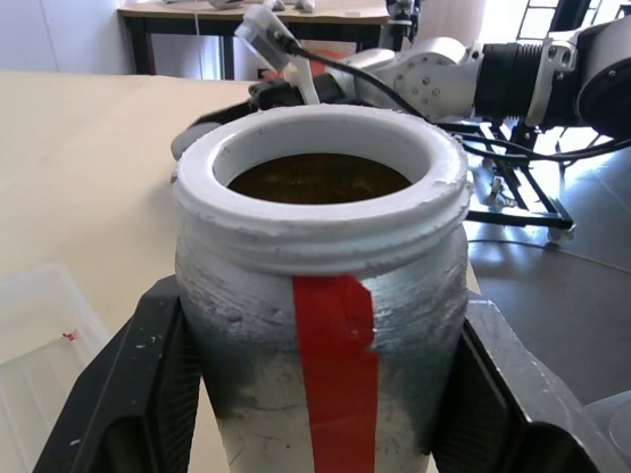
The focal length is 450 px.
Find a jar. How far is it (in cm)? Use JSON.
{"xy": [324, 309], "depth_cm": 5.7}
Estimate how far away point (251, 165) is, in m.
0.079
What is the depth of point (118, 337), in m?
0.070
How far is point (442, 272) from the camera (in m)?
0.060
